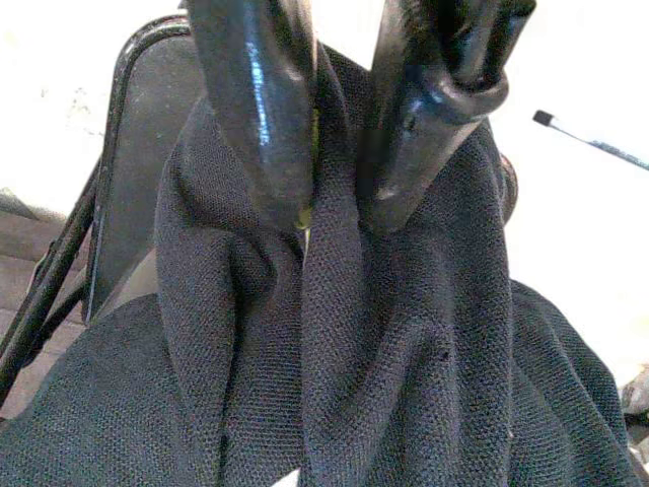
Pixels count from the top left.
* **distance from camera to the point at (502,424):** 7.5 centimetres
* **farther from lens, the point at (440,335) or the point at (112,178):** The point at (112,178)
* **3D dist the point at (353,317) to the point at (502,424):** 3.4 centimetres
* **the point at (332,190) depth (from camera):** 8.0 centimetres
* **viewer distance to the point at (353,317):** 7.8 centimetres
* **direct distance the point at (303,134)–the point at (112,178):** 39.2 centimetres
